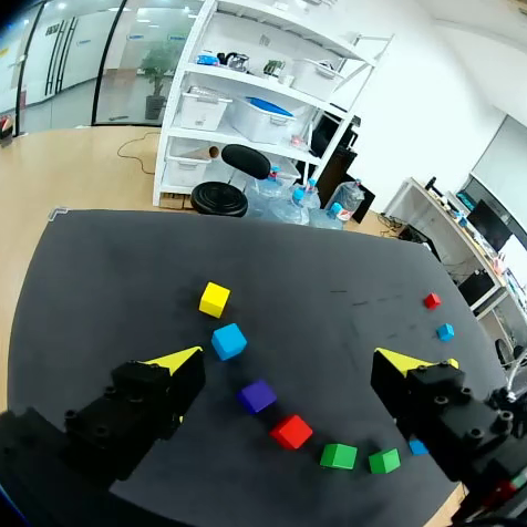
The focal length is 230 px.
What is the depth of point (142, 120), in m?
2.138
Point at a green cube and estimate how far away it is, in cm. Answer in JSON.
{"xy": [339, 455], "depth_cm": 19.6}
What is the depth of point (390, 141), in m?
2.006
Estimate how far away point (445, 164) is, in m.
2.256
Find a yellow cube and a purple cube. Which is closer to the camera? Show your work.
Yellow cube: pixel (214, 299), depth: about 27.6 cm
Purple cube: pixel (256, 394), depth: about 21.8 cm
Comparison: 21.8 < 27.6
Closer: purple cube
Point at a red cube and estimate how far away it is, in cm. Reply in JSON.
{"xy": [292, 432], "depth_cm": 20.2}
